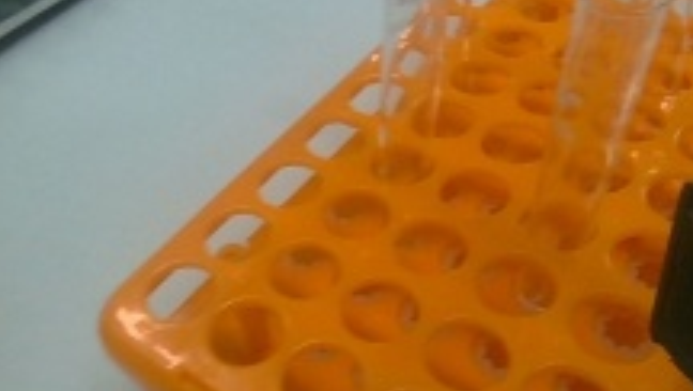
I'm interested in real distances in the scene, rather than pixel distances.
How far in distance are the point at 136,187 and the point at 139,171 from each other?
0.01 m

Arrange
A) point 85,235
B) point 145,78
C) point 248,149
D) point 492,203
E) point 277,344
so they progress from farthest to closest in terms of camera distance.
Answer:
point 145,78 > point 248,149 > point 85,235 > point 492,203 > point 277,344

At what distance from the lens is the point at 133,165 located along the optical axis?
0.937 ft

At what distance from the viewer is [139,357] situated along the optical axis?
162 millimetres

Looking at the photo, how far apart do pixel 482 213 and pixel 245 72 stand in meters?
0.17

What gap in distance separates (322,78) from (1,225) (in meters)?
0.15

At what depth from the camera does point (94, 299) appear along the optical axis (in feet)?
0.77

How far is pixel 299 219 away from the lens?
186 mm

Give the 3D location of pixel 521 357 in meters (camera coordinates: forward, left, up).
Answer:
(0.153, -0.037, -0.035)

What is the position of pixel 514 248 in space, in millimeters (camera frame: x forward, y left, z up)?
(174, -40, -13)

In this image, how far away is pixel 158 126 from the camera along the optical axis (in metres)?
0.30

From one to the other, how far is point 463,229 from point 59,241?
159 millimetres

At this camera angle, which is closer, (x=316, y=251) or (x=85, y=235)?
(x=316, y=251)

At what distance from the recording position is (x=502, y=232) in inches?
7.02

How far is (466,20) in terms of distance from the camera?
247 mm

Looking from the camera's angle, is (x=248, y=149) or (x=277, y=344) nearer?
(x=277, y=344)

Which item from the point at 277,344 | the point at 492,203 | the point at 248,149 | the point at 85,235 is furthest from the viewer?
the point at 248,149

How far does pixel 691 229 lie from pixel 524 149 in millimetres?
120

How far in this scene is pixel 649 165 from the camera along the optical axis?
0.19 meters

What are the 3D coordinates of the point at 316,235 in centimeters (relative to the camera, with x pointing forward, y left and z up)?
(18.2, 0.8, -1.0)

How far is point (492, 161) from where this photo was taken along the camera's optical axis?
196 mm

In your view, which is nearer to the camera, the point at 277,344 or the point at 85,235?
the point at 277,344

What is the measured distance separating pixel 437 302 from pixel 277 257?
0.04 m
